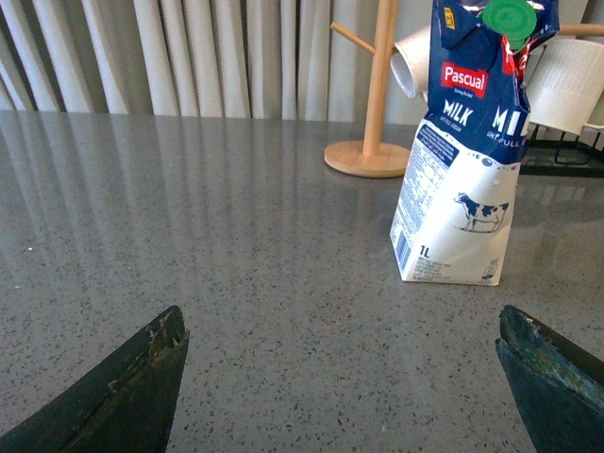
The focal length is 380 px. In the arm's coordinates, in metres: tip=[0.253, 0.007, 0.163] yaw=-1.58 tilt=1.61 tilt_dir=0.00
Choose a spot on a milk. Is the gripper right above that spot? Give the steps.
Milk: pixel (462, 160)
Where the gripper would land: below the image
Offset right in the image ~ 0.092 m
Offset up in the image ~ 0.148 m
Image right, in the arm's axes = (cos(yaw), sin(yaw)) = (cos(-1.58), sin(-1.58)) = (-0.009, -1.000)
Image up, in the arm's axes = (-sin(yaw), cos(yaw)) = (1.000, -0.009)
Move = offset right * image right + offset up * image up = 0.092 * (-0.009, -1.000) + 0.148 * (1.000, -0.009) = (0.147, -0.093) m
Goal = tip + move = (0.253, 0.007) + (0.147, -0.093) = (0.400, -0.086) m
Length of the move = sqrt(0.147**2 + (-0.093)**2) = 0.174 m
Lined up (within 0.02 m)? 0.174 >= 0.02, so no
